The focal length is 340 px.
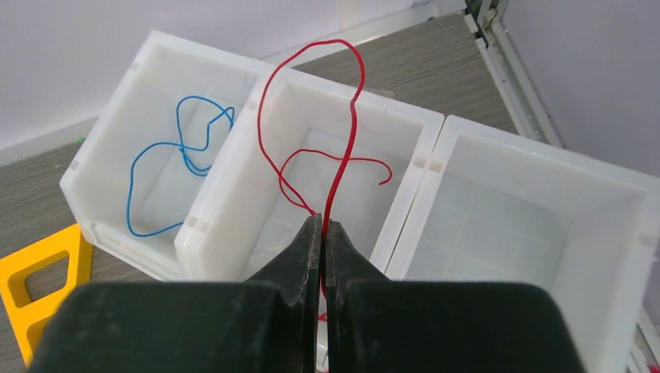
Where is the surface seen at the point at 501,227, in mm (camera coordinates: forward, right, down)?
(260, 131, 32)

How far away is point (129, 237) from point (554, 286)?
0.32 metres

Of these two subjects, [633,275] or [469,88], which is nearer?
[633,275]

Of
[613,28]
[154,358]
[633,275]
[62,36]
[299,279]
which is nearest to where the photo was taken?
[154,358]

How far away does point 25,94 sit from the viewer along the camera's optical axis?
0.33 meters

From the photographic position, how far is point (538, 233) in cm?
25.4

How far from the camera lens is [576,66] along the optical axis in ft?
0.90

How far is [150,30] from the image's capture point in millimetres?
301

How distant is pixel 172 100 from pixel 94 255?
163mm

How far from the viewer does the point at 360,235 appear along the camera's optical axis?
0.28 meters

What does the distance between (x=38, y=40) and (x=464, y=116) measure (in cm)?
36.4

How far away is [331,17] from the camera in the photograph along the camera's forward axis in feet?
1.11

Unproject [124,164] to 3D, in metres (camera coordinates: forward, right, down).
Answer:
(0.283, -0.171, -0.018)

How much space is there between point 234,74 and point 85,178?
13.8 centimetres

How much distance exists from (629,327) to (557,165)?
0.09 m

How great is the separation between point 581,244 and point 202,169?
0.30 meters

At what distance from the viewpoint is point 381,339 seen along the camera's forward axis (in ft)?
0.10

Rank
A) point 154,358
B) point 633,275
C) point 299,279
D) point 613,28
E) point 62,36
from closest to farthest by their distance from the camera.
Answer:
1. point 154,358
2. point 299,279
3. point 633,275
4. point 613,28
5. point 62,36

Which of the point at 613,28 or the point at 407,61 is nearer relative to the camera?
the point at 613,28

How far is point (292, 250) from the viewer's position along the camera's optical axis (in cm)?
10.4

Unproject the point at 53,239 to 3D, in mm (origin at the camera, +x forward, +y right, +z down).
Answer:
(314, -257, 49)

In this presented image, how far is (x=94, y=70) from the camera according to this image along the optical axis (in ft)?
1.07

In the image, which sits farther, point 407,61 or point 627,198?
point 407,61
